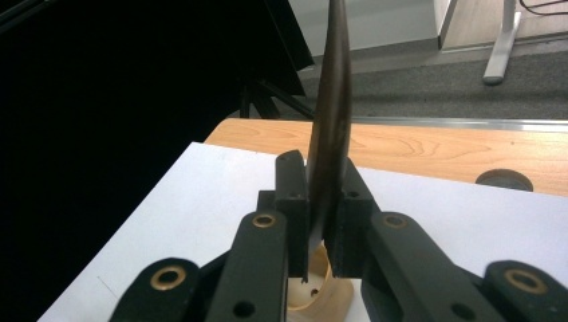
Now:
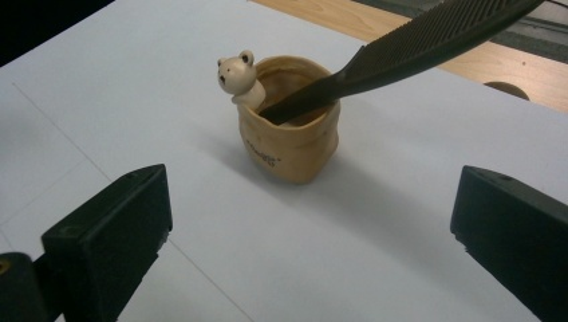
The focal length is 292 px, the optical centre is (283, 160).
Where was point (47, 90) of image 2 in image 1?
[120, 277]
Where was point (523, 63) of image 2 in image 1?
[511, 143]
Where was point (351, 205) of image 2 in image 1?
out of view
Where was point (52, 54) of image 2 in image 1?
[121, 241]
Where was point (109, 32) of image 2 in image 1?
[158, 210]
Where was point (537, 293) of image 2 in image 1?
on the gripper
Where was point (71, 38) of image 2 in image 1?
[133, 223]
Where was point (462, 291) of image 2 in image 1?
out of view
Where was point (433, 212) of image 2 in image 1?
out of view
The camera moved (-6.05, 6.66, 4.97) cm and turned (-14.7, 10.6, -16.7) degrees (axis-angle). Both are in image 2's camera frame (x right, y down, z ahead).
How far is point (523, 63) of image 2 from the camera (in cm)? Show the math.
Same point in image 1: (511, 143)
Lens distortion: small
Without the rotation = (511, 143) rotated by (14.7, -10.6, 16.7) degrees = (444, 127)
Parallax in x = 444 - 523 = -79 px
Pixels from centre = 444 - 283 = 161 px
Depth = (focal length * move right - pixels from centre * move ahead) / parallax = (292 * (-6.05) - 161 * 4.97) / (-79) = (-1766.6 - 800.17) / (-79) = -2566.77 / (-79) = 32.5 cm
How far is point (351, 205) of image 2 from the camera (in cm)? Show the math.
Same point in image 1: out of view, so can't triangulate
Depth by eye: about 23.7 cm
